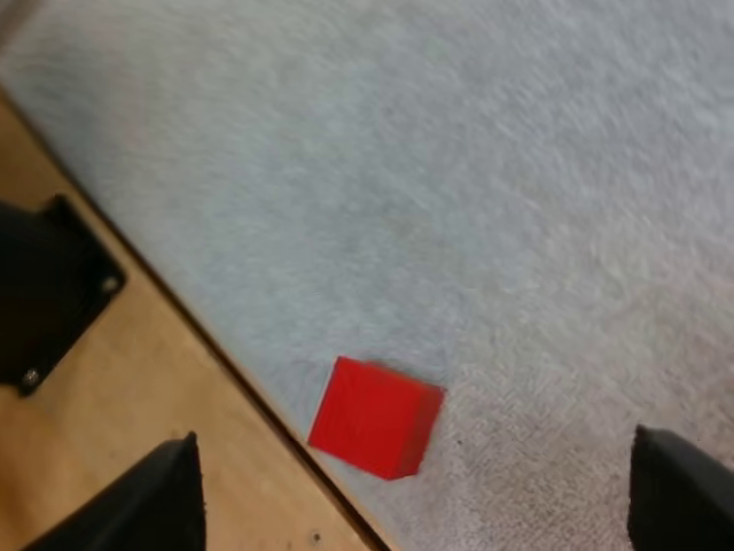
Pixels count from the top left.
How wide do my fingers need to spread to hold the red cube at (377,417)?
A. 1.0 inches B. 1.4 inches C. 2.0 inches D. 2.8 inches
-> C
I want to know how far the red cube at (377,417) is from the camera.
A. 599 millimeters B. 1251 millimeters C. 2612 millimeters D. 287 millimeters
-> D
